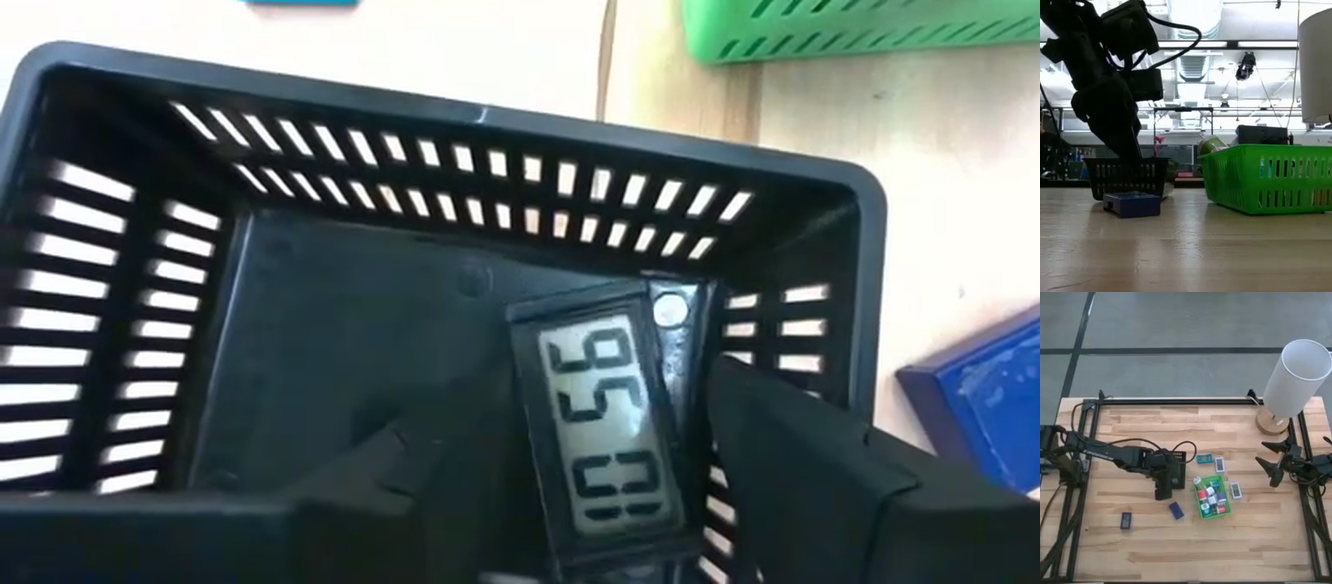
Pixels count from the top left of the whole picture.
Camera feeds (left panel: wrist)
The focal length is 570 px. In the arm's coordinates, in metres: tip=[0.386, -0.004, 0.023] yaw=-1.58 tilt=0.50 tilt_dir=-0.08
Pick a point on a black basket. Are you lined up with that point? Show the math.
Black basket: at (156, 308)
Spot straight below the gripper: (601, 374)
Offset right in the image: about -0.100 m
Offset up in the image: about 0.015 m
Image right, in the arm's axes = (cos(yaw), sin(yaw)) = (cos(-1.58), sin(-1.58)) = (-0.009, -1.000)
Image up, in the arm's axes = (-sin(yaw), cos(yaw)) = (1.000, -0.009)
Move = offset right * image right + offset up * image up = -0.100 * (-0.009, -1.000) + 0.015 * (1.000, -0.009) = (0.016, 0.100) m
Goal = tip + move = (0.386, -0.004) + (0.016, 0.100) = (0.402, 0.096) m
Length of the move = sqrt(0.016^2 + 0.100^2) = 0.101 m
Lined up (within 0.02 m)? 0.101 >= 0.02, so no
